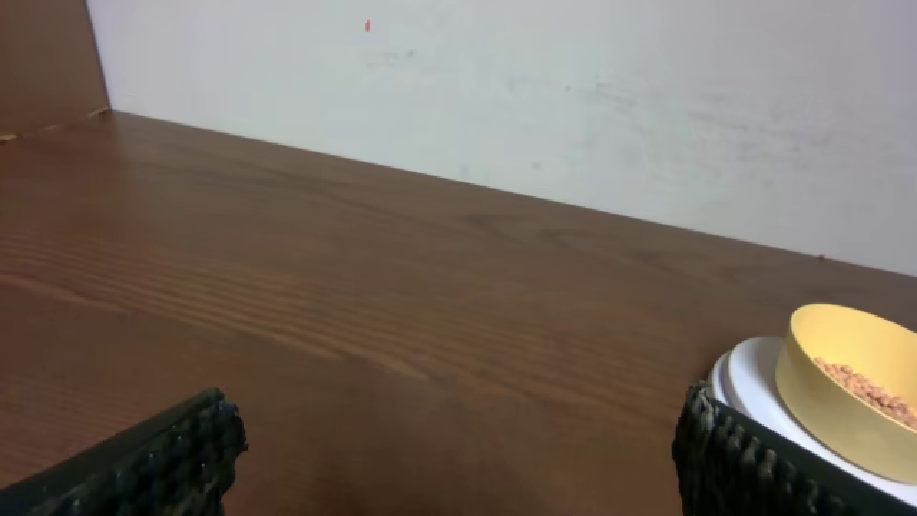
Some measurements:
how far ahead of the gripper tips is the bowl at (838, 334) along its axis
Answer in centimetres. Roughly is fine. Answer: ~20 centimetres
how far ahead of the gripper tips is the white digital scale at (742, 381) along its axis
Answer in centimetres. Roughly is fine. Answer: ~17 centimetres
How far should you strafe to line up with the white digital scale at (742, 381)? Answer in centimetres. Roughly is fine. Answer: right: 19 centimetres
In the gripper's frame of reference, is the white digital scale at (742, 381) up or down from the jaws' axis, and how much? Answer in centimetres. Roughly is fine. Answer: down: 14 centimetres
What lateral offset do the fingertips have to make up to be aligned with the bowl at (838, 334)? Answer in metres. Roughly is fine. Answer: right: 0.27 metres
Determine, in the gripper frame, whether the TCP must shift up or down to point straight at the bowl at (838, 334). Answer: down
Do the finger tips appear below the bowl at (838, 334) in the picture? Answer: yes
